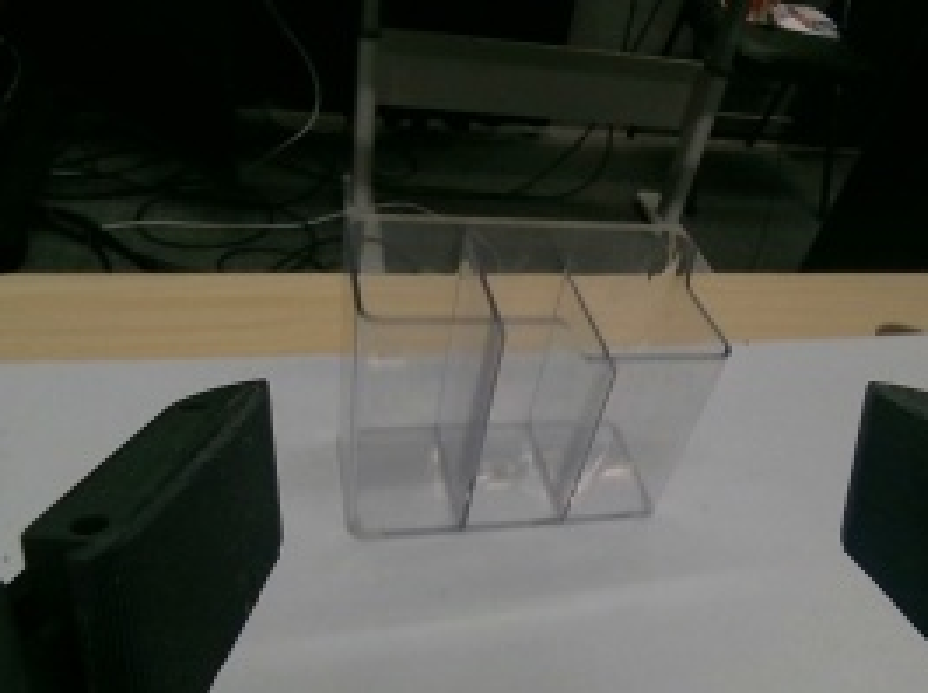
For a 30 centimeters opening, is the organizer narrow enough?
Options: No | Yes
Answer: Yes
